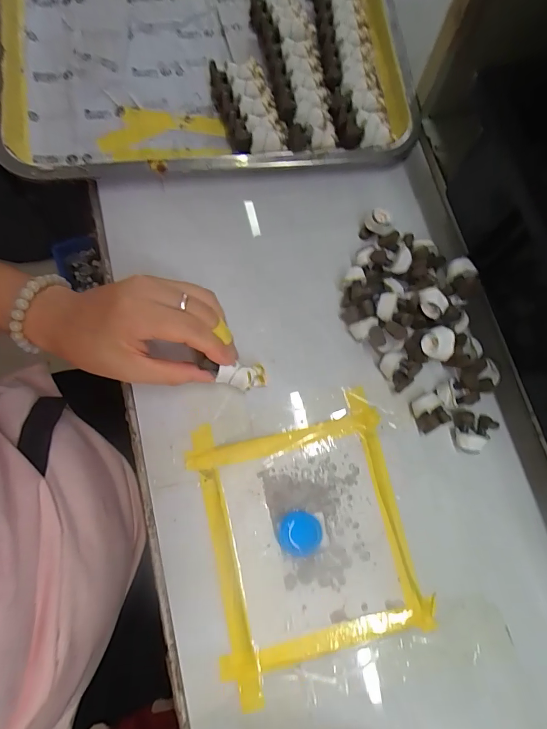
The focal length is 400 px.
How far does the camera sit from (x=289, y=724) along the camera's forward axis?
0.792ft

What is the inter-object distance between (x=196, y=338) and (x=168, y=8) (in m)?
0.347

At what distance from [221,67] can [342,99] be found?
10.7 cm

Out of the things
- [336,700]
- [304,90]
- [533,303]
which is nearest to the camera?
[336,700]

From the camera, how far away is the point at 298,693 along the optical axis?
247 mm

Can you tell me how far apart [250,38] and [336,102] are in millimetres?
114

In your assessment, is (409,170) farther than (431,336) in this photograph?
Yes

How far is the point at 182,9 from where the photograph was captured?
39.1 cm

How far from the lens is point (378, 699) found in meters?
0.246

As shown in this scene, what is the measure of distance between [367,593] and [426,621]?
4.5cm

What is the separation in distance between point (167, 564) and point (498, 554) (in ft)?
0.767

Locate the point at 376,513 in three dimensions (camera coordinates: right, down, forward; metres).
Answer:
(0.074, 0.108, 0.277)

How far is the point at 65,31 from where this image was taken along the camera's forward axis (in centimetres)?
37.7

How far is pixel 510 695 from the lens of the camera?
0.248 meters

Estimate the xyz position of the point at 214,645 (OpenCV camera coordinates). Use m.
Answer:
(-0.039, 0.185, 0.252)

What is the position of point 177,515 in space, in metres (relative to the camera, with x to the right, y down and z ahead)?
(-0.066, 0.107, 0.273)

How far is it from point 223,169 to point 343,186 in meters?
0.101

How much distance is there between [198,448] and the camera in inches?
11.35

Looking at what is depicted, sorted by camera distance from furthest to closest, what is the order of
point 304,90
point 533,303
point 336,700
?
point 304,90
point 533,303
point 336,700

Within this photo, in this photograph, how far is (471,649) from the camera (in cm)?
25.6

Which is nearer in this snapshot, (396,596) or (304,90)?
(396,596)

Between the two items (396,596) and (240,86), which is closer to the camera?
(396,596)

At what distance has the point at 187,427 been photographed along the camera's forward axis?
0.292m
